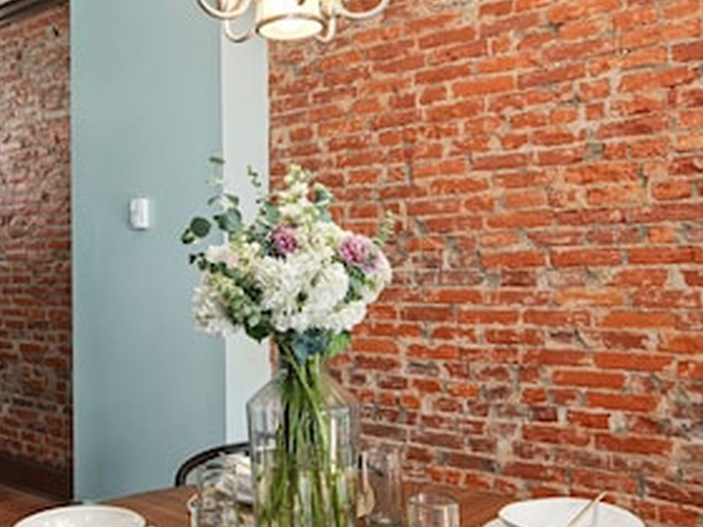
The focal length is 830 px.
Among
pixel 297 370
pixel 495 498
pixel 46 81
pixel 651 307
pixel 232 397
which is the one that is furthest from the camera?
pixel 46 81

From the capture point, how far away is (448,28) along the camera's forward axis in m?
3.04

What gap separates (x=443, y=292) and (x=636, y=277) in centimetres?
64

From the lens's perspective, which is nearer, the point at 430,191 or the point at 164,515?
the point at 164,515

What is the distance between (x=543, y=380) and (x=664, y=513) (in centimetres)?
51

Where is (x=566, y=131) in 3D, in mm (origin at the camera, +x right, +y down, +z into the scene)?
(664, -420, 2813)

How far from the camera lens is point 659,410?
8.72 ft

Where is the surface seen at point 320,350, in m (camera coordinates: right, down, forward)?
(-0.06, 0.15, 1.39)

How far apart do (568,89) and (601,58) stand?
5.0 inches

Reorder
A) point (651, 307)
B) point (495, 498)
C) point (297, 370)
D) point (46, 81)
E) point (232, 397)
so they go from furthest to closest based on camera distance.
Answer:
point (46, 81) → point (232, 397) → point (651, 307) → point (495, 498) → point (297, 370)

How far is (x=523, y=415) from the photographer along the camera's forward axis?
2.89 meters

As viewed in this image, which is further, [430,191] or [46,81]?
[46,81]

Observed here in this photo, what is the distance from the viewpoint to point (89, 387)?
11.8 ft

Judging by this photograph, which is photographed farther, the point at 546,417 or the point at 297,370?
the point at 546,417

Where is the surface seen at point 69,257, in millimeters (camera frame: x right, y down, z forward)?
(-1505, -34, 4219)

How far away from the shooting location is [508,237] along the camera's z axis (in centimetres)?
292

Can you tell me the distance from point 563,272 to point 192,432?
5.05ft

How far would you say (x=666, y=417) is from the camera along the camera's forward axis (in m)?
2.65

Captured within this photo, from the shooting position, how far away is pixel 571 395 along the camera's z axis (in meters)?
2.80

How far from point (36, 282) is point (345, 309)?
346 centimetres

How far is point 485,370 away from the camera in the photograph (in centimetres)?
296

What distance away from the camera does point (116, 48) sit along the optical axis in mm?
3546

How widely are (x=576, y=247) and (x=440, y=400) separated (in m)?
0.72
